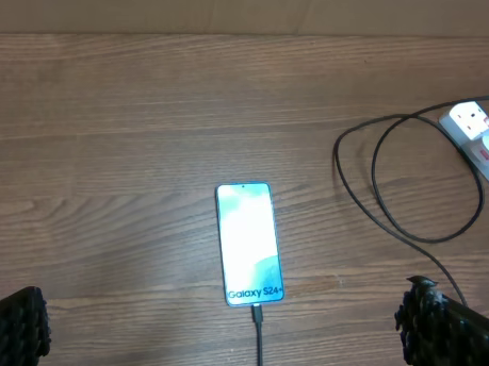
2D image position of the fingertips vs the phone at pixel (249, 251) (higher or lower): Lower.
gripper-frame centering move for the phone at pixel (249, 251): Right by 4.7 cm, down by 20.7 cm.
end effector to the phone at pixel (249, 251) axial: 29.7 cm.
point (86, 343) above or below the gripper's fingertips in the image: Below.
